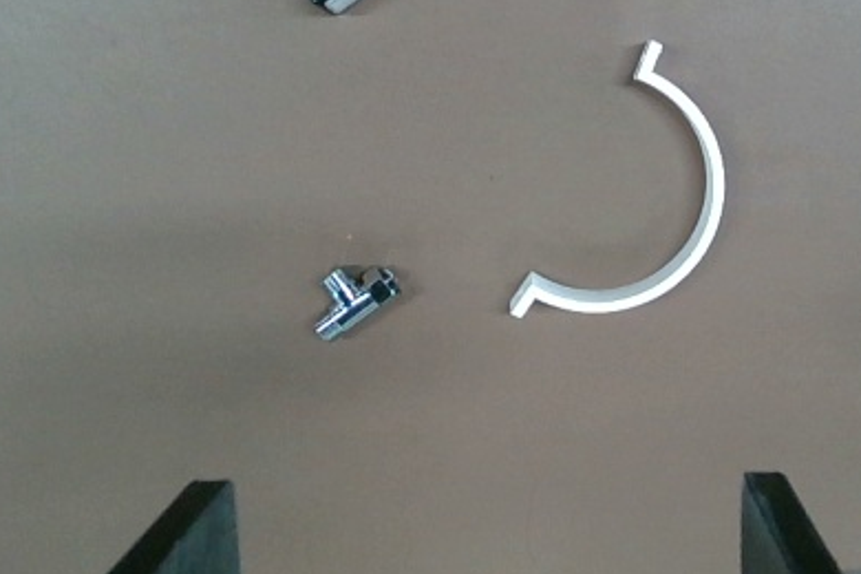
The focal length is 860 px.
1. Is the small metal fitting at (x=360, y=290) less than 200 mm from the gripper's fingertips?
no
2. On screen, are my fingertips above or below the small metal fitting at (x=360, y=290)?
below
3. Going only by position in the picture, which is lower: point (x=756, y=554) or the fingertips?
point (x=756, y=554)
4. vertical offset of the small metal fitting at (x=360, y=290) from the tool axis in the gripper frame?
down 46 mm
